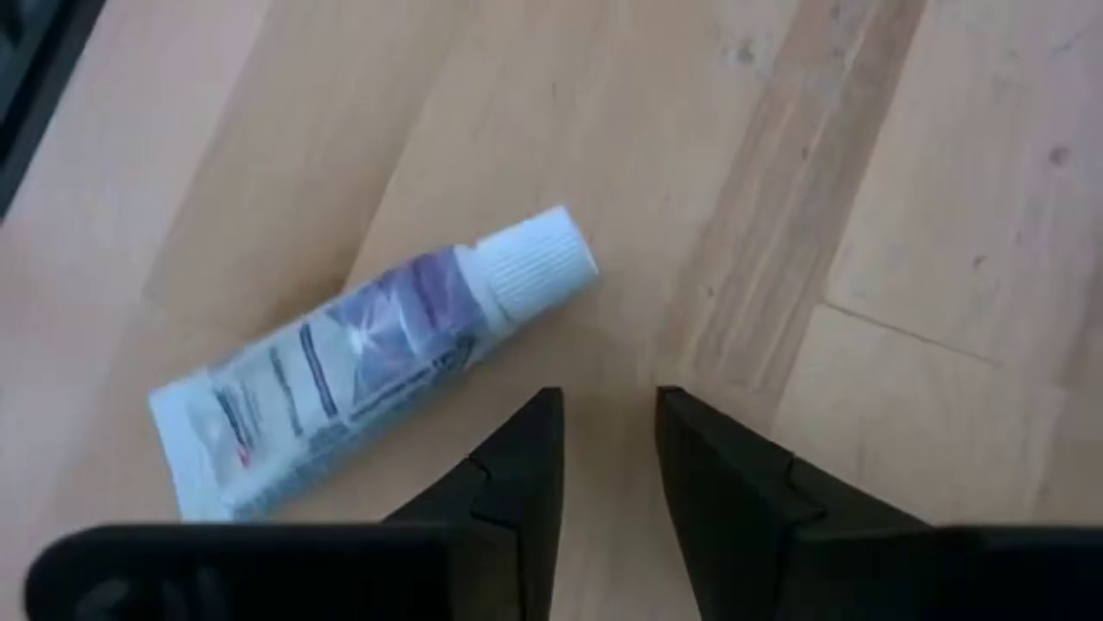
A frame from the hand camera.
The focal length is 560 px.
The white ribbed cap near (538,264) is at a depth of 0.100 meters.
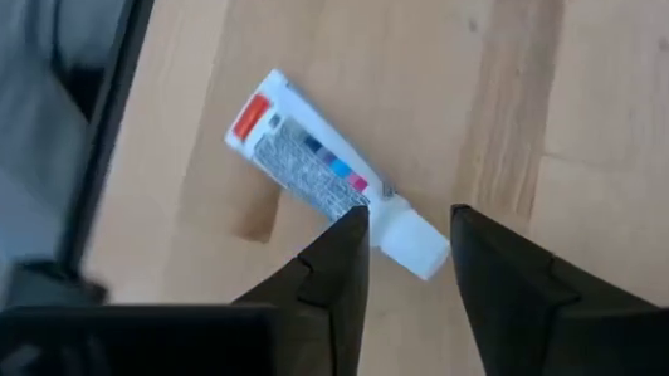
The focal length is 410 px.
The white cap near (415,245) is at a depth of 0.132 meters.
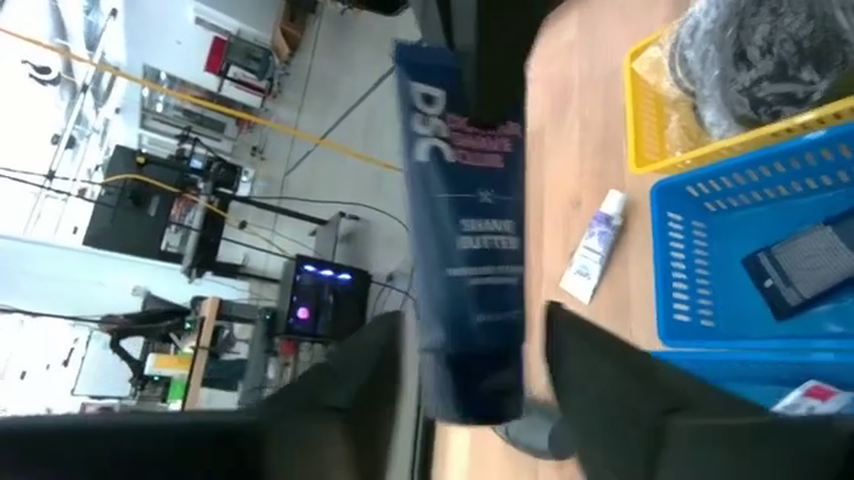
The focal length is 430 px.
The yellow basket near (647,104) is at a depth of 0.336 meters.
